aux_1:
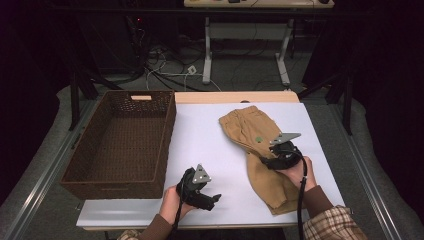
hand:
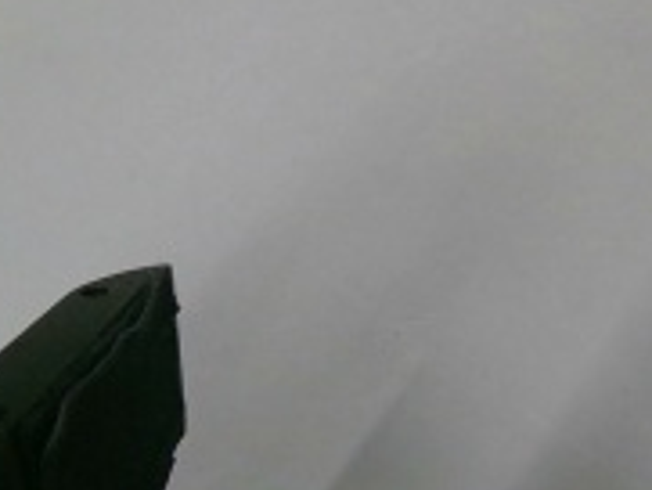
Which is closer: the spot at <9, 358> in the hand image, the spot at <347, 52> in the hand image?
The spot at <9, 358> in the hand image

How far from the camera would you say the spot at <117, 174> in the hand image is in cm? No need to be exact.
16 cm

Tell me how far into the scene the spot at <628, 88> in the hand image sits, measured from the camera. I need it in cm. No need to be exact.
16 cm

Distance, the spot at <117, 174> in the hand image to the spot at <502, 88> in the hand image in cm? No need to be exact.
8 cm

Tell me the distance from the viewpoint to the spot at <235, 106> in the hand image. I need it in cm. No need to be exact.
17 cm

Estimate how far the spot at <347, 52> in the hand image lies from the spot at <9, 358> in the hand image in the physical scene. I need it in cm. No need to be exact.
11 cm

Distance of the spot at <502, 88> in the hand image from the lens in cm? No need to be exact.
17 cm

